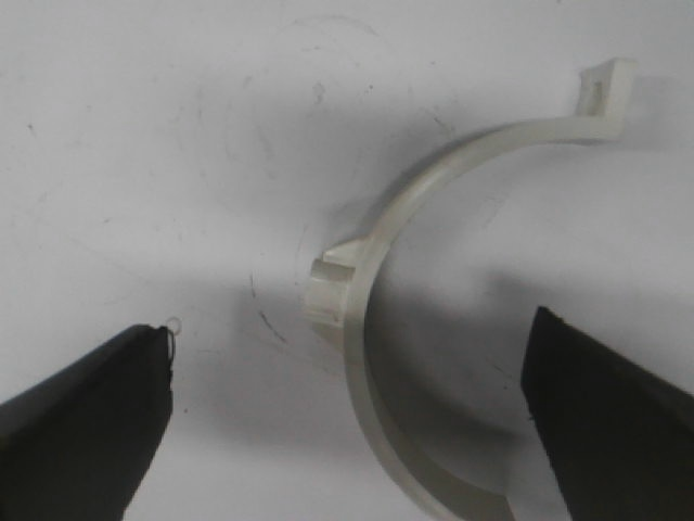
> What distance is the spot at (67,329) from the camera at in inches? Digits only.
6.6
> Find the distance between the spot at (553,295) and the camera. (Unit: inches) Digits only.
6.3
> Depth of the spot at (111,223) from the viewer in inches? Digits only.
6.4
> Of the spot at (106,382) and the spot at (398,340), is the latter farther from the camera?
yes
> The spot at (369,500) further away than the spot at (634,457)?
yes
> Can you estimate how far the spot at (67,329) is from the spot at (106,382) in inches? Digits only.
4.0
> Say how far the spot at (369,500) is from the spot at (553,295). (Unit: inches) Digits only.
3.4
